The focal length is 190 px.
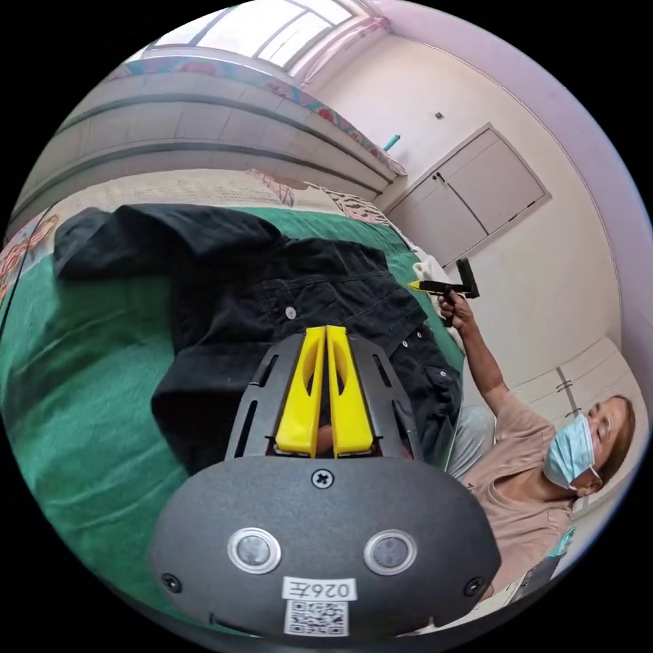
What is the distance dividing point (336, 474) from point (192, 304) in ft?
0.751

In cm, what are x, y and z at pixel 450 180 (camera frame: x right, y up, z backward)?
(146.4, 180.8, -156.4)

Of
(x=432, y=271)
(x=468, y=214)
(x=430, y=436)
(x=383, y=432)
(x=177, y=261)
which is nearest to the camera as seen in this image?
(x=383, y=432)

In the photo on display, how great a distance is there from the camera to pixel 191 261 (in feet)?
0.625

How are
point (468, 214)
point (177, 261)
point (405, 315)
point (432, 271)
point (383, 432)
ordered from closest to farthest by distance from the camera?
point (383, 432) < point (177, 261) < point (405, 315) < point (432, 271) < point (468, 214)

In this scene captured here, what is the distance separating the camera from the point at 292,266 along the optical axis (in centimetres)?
32.6

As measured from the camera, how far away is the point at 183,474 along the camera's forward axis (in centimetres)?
12.7

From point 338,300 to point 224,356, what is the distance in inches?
9.65

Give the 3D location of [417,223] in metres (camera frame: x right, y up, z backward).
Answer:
(1.139, 1.375, -2.041)

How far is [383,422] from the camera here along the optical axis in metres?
0.068

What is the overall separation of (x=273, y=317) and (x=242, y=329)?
0.192 feet

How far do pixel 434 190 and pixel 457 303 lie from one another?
91.46 inches

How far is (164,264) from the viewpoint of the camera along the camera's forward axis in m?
0.185

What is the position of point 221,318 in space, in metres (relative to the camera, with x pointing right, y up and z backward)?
(-0.127, 0.016, -0.206)

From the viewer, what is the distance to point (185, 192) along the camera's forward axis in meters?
0.275

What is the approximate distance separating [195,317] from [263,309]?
9.6 centimetres

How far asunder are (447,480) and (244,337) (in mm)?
229

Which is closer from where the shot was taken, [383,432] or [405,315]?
[383,432]

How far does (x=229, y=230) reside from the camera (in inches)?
8.71

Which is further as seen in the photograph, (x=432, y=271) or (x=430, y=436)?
(x=432, y=271)

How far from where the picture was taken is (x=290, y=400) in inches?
3.00

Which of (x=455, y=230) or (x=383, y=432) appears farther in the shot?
(x=455, y=230)

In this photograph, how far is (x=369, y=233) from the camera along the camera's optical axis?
0.666m
